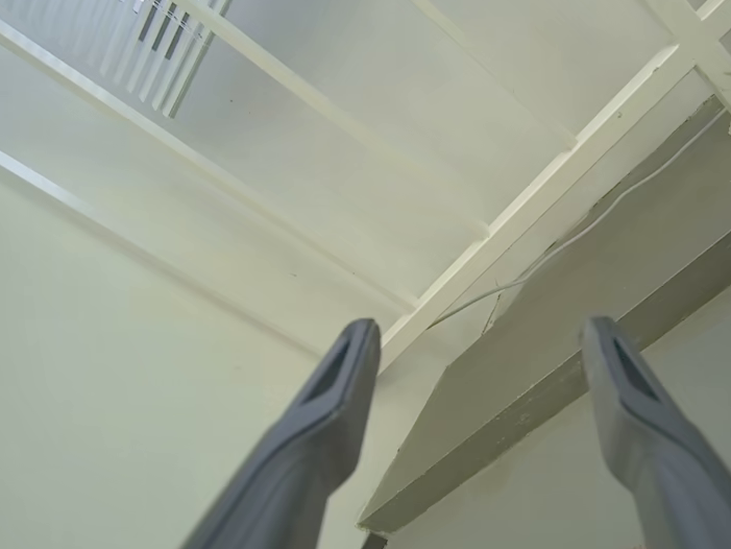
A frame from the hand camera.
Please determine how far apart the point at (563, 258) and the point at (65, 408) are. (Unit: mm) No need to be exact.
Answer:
~899 millimetres
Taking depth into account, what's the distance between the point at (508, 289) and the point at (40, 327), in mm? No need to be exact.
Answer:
Just about 843 millimetres.
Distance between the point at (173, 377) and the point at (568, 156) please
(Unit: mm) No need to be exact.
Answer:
The distance is about 768 millimetres.
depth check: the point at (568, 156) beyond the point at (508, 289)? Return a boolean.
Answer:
false
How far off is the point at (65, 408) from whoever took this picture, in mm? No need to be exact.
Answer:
Approximately 915 millimetres.
